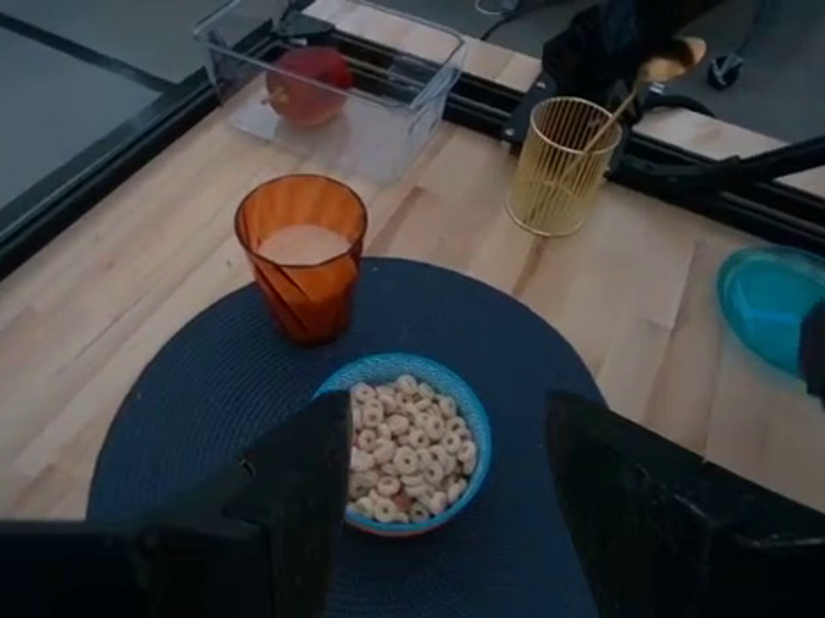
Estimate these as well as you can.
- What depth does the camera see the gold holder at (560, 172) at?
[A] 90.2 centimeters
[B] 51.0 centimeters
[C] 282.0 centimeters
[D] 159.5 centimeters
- B
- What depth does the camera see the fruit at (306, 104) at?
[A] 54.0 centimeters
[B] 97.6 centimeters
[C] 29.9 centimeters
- A
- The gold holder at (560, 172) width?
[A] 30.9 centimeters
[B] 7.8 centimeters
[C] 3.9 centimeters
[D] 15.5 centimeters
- B
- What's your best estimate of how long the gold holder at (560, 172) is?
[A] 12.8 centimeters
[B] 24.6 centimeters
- A
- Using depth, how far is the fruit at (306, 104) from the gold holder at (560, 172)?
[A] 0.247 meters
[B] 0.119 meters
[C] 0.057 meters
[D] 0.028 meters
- A
